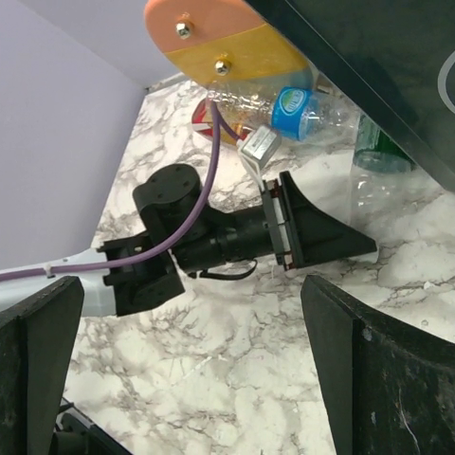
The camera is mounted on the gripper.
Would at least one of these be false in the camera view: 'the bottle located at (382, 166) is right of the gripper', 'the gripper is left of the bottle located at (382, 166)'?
no

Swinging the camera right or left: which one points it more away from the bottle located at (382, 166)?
left

